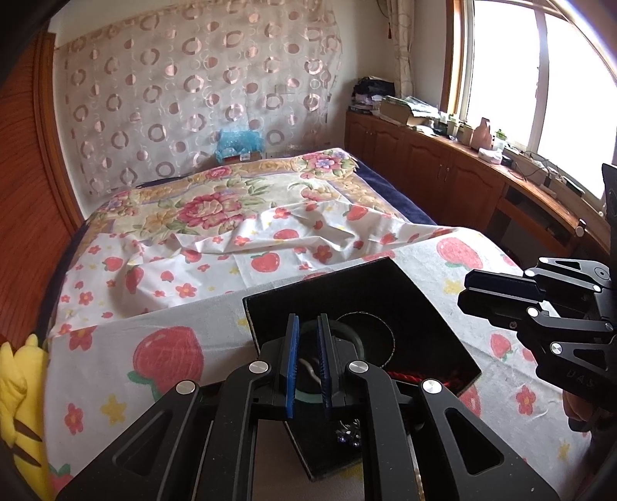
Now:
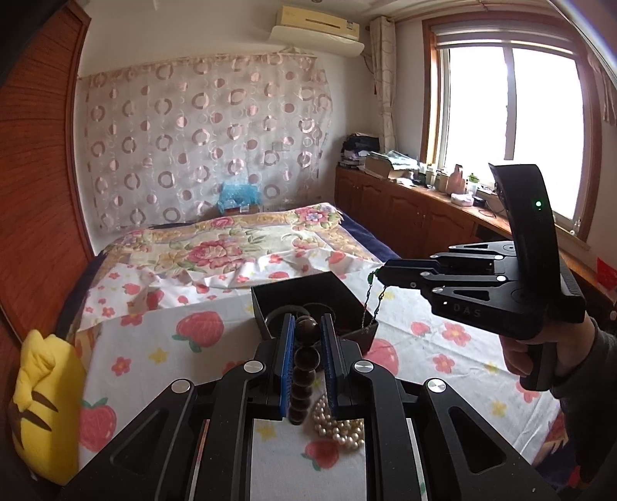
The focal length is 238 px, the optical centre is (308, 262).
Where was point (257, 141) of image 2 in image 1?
[258, 84]
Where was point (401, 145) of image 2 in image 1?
[419, 91]
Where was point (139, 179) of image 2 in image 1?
[127, 136]
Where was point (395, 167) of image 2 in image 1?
[415, 113]
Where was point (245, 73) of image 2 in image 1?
[242, 15]
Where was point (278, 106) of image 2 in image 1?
[281, 47]
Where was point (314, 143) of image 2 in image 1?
[323, 85]
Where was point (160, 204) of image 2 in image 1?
[152, 159]
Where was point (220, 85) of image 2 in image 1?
[214, 28]
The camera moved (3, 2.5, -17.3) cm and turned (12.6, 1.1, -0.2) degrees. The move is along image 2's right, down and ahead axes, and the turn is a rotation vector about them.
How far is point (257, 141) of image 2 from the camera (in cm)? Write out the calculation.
In image 1: (258, 84)
Lens distortion: too large to triangulate
Estimated depth ≈ 185.1 cm
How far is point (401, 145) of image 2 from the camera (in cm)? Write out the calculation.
In image 1: (419, 91)
Lens distortion: too large to triangulate
Estimated depth ≈ 190.9 cm
